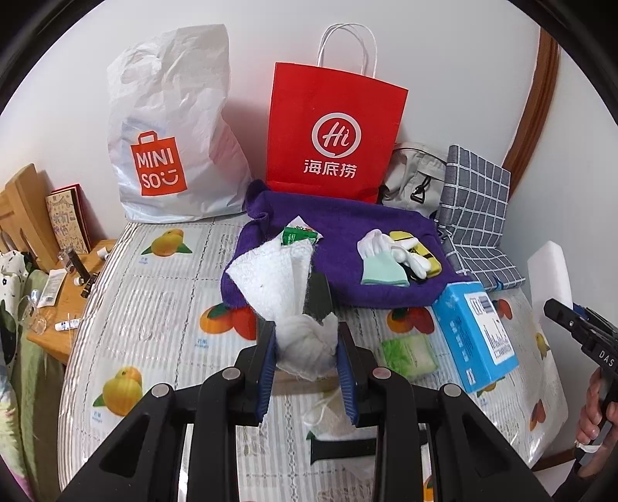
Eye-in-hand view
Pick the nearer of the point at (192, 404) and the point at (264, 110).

Going with the point at (192, 404).

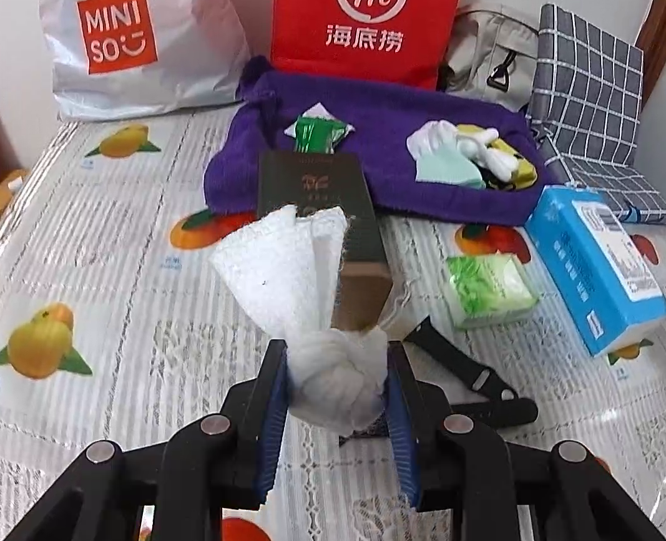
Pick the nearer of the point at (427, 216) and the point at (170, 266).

Going with the point at (170, 266).

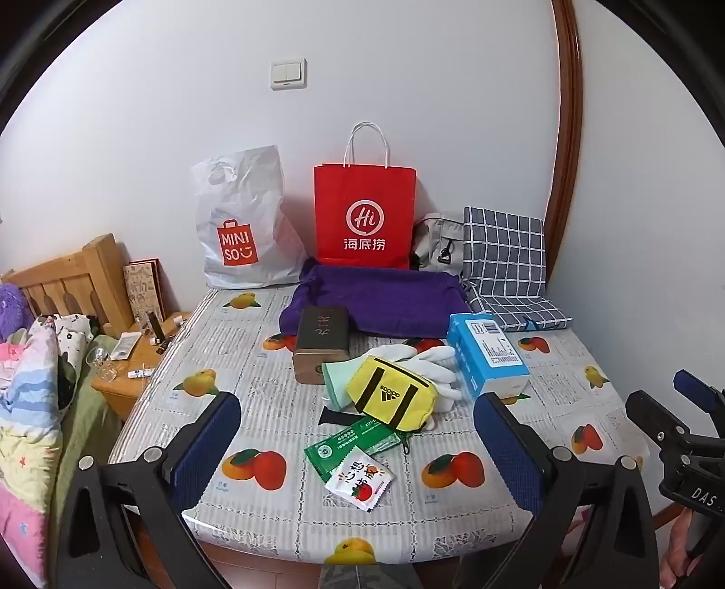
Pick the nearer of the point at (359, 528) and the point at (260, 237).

Going with the point at (359, 528).

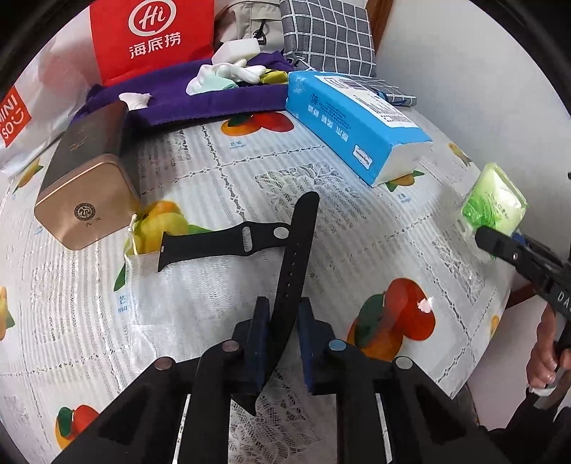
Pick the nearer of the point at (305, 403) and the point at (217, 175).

Going with the point at (305, 403).

